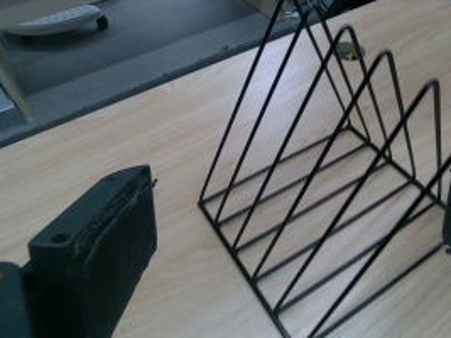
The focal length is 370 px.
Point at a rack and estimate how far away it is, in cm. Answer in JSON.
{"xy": [323, 205], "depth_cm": 34.6}
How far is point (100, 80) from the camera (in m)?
1.456
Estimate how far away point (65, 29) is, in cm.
159.1
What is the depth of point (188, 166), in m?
0.381
